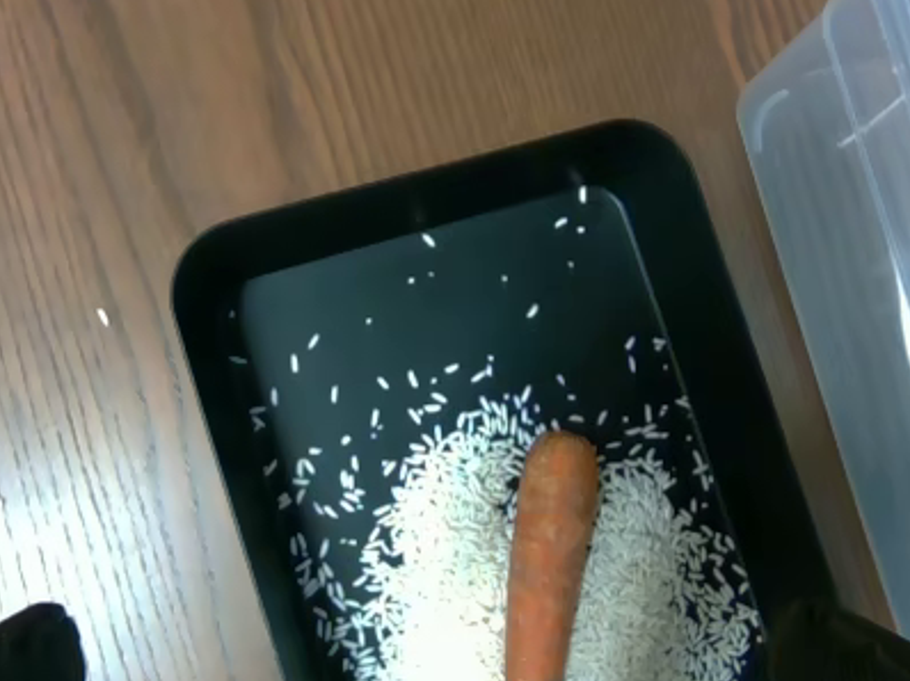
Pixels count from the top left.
Estimate the left/right move needed to align the gripper with the carrot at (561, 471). Answer: 1.9 inches right
Estimate the left/right move needed to align the gripper with the black tray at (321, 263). Answer: 1.5 inches left
Robot self-check: advance 3 inches in gripper direction; still short of the black tray? Answer: yes
